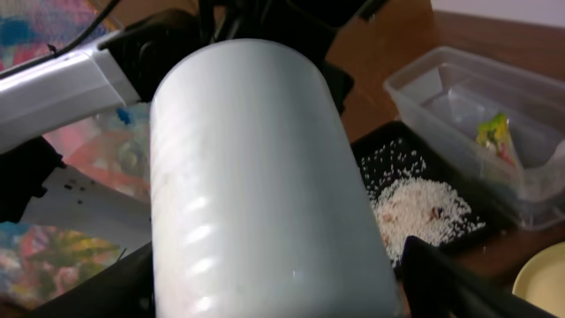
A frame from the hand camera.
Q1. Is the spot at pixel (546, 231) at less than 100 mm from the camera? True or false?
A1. false

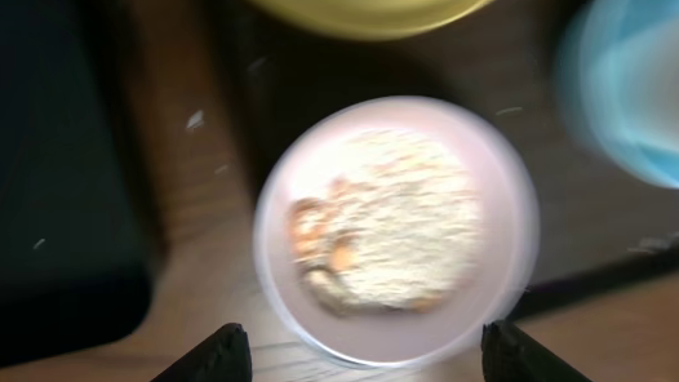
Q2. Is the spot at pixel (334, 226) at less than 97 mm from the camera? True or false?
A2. false

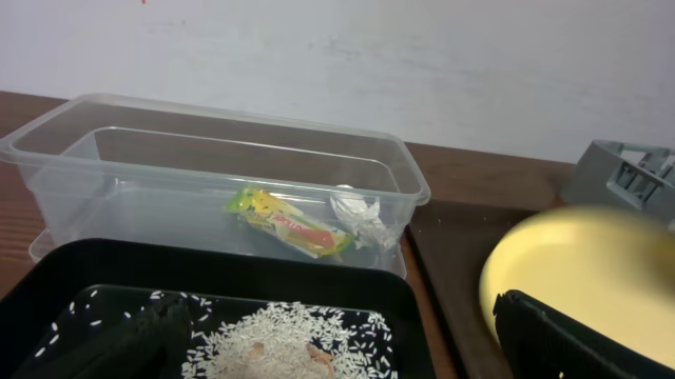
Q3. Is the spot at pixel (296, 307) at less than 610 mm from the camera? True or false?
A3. true

